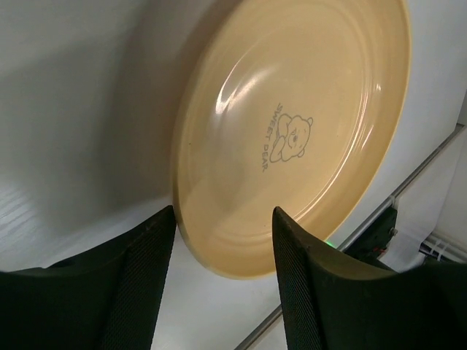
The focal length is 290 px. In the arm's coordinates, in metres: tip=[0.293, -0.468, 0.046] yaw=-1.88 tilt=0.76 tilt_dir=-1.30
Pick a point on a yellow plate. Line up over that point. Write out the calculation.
Yellow plate: at (290, 109)
Where the gripper would land: (200, 193)
Error right in the picture ≈ 0.068 m
Error up in the picture ≈ 0.038 m
Picture right, in the arm's axes = (cos(yaw), sin(yaw)) = (cos(-1.88), sin(-1.88)) = (-0.304, -0.953)
Picture up, in the arm's axes = (-sin(yaw), cos(yaw)) = (0.953, -0.304)
Move = error right * picture right + error up * picture up = 0.068 * (-0.304, -0.953) + 0.038 * (0.953, -0.304) = (0.016, -0.076) m
Target = tip + move = (0.293, -0.468) + (0.016, -0.076) = (0.309, -0.544) m
Length of the move = sqrt(0.016^2 + (-0.076)^2) = 0.078 m
Lined up to begin with (within 0.02 m)? 0.078 >= 0.02, so no
